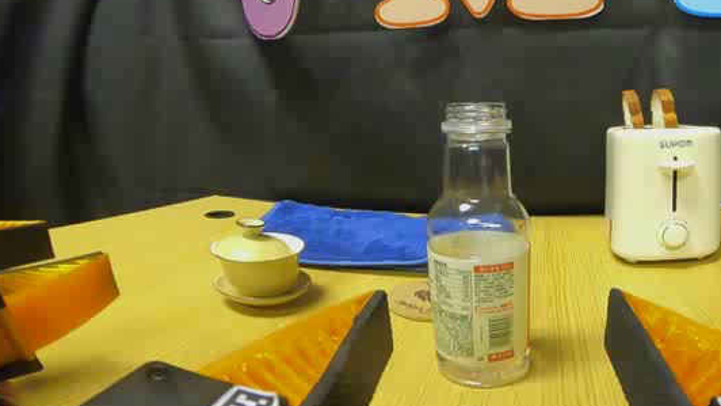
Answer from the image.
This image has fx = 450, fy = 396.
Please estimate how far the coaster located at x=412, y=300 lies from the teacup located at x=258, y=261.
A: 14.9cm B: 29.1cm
A: 14.9cm
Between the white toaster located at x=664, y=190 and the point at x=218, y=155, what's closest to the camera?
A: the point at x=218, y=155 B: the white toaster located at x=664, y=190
B: the white toaster located at x=664, y=190
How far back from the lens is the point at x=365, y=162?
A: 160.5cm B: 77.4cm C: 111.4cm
B: 77.4cm
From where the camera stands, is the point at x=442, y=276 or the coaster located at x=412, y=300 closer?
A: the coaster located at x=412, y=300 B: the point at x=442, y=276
B: the point at x=442, y=276
